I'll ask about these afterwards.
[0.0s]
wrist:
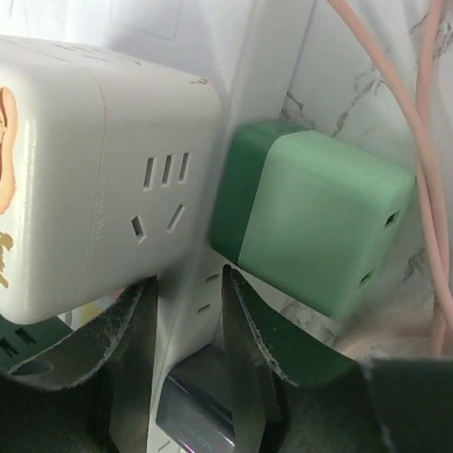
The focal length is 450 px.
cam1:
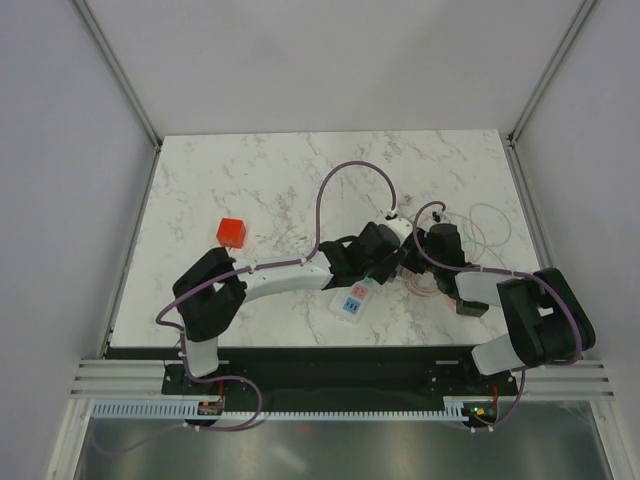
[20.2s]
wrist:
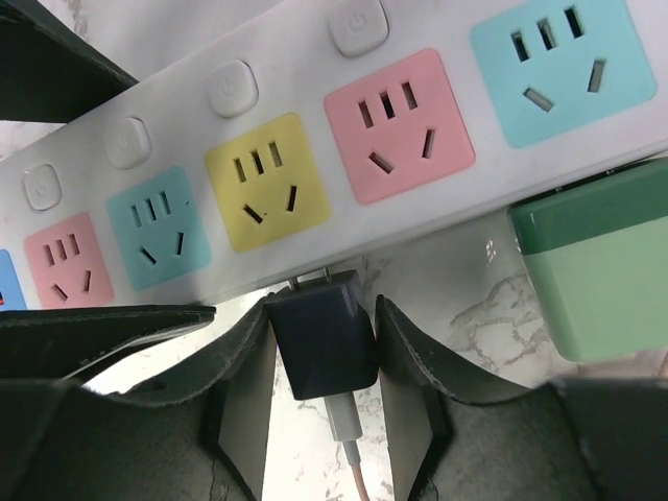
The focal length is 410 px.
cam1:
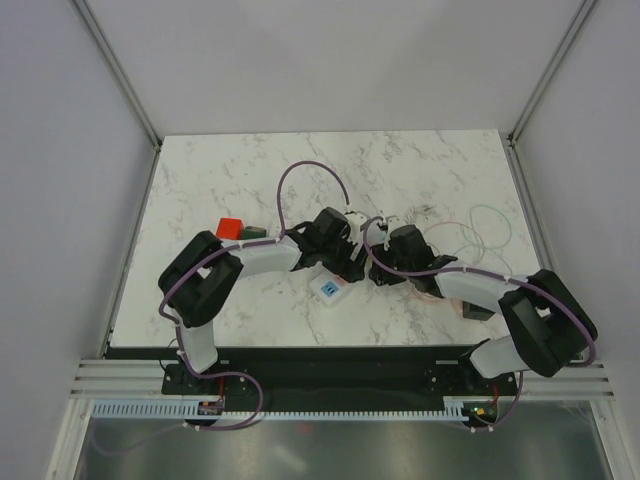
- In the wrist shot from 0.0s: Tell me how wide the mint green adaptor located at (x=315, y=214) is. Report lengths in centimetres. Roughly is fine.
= 5
